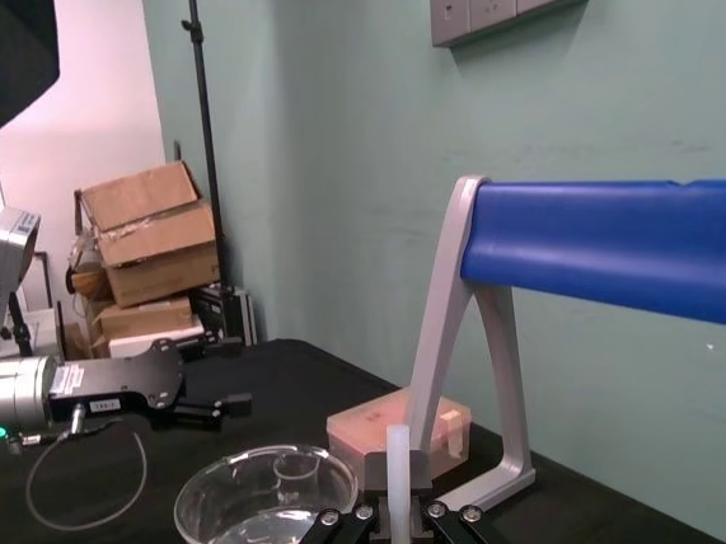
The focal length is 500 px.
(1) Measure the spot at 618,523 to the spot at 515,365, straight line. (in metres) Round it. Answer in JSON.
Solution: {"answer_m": 0.15}
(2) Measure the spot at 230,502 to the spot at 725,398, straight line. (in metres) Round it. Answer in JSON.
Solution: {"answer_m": 0.59}
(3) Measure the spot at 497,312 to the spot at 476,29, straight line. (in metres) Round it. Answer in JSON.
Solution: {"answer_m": 0.55}
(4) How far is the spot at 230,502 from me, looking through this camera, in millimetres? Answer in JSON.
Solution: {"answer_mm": 293}
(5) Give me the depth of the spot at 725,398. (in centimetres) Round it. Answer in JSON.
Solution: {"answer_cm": 58}
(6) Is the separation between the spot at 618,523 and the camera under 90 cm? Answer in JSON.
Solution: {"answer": true}
